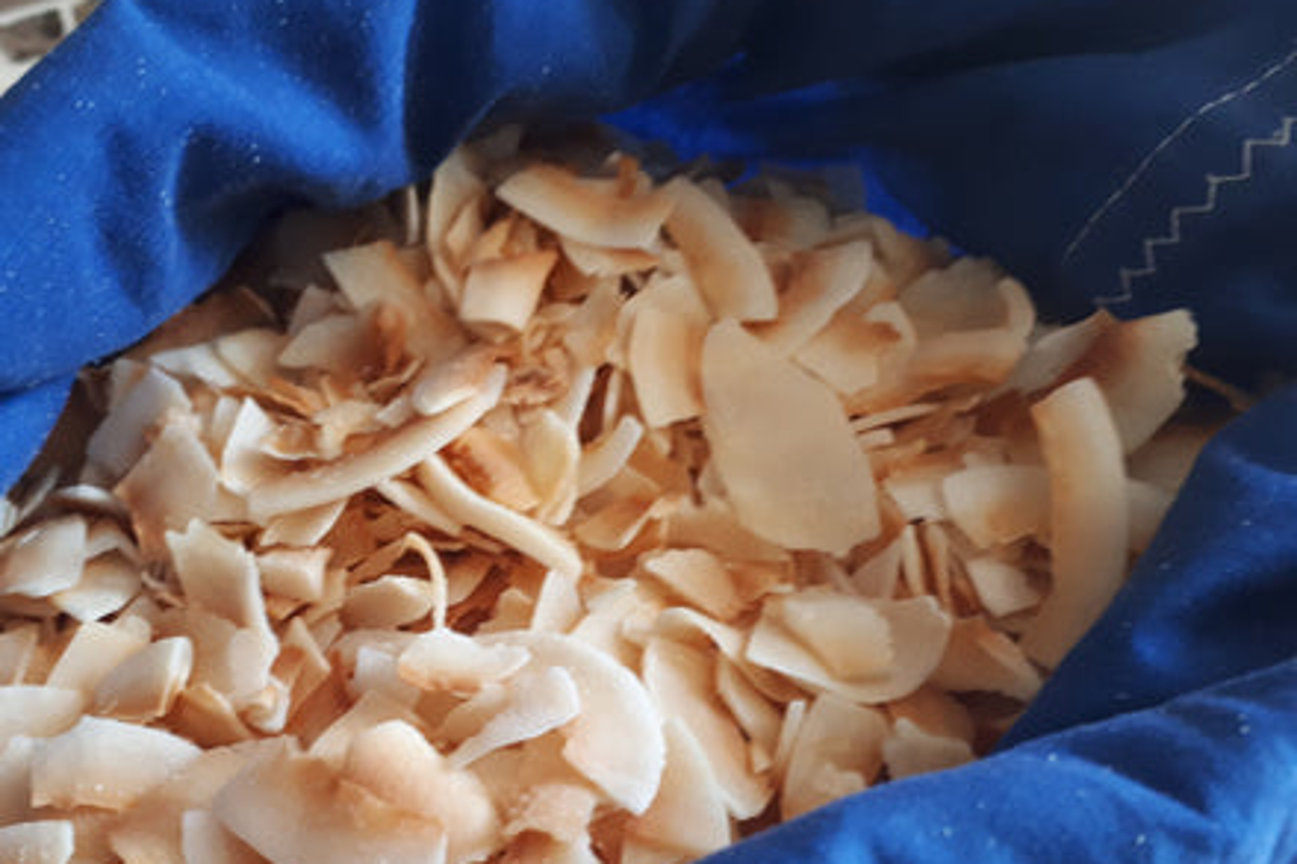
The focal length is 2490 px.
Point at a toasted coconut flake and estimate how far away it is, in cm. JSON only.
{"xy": [1080, 517], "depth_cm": 38.6}
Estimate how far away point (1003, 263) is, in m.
0.43
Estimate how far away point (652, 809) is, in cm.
36.7
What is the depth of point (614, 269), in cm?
42.8
